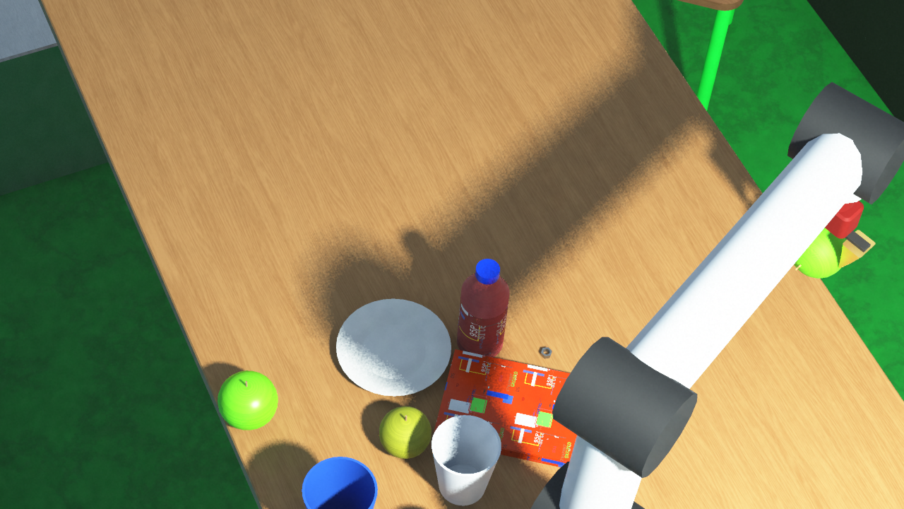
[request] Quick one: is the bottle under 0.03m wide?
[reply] No.
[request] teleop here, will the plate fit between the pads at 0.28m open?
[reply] Yes.
